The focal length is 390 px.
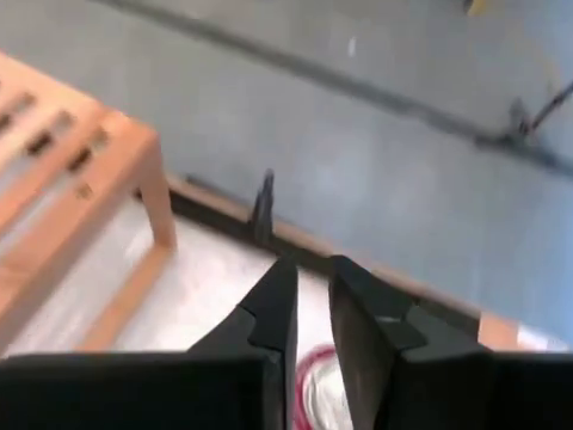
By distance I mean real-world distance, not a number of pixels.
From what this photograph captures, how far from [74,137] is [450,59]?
2094 mm

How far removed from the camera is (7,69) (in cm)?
23.5

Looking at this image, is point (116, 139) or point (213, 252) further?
point (213, 252)

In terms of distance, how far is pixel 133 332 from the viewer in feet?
1.088

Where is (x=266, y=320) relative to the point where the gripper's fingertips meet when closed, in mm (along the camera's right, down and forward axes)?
(-11, 0, -40)

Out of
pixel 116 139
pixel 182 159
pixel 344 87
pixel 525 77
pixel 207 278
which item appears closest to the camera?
pixel 116 139

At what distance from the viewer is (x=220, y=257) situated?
37.7 centimetres

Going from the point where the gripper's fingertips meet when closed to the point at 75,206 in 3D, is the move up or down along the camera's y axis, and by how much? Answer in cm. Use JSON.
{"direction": "up", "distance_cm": 2.3}

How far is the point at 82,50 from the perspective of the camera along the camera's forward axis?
1.580 metres

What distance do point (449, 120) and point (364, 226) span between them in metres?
0.716

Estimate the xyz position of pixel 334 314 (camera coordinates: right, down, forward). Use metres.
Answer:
(0.012, 0.025, 0.097)

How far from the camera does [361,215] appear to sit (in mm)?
1410

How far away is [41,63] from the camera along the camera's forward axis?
59.45 inches

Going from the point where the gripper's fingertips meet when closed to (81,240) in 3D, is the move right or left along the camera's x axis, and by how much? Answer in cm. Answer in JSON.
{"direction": "left", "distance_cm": 11.6}

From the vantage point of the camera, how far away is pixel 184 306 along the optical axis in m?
0.349

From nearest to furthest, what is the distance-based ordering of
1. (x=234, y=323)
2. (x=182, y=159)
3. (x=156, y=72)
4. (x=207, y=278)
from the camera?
(x=234, y=323) < (x=207, y=278) < (x=182, y=159) < (x=156, y=72)

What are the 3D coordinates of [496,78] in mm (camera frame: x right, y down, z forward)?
(1023, -668, 1930)

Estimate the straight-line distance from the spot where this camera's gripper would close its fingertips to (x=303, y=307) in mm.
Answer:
266

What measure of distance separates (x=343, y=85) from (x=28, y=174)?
5.460 feet

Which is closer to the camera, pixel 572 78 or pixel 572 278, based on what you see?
pixel 572 278

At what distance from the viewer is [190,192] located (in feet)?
1.286

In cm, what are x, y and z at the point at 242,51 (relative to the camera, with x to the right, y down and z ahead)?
(-19.5, -72.2, 172.5)

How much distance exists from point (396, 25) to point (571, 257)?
134.1 centimetres

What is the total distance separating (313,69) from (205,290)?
1569 mm

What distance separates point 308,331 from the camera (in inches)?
14.09

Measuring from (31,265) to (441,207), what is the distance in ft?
4.878

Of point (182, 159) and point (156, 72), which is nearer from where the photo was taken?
point (182, 159)
